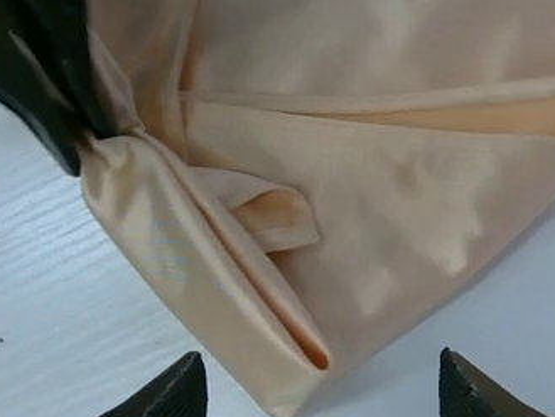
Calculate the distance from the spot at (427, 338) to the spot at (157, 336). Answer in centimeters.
10.7 centimeters
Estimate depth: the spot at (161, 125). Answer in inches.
10.9 inches
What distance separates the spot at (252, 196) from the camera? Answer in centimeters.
25.9 centimeters
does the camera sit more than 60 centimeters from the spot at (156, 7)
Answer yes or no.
no
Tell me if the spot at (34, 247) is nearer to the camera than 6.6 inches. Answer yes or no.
no
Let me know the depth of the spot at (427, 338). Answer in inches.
9.9 inches
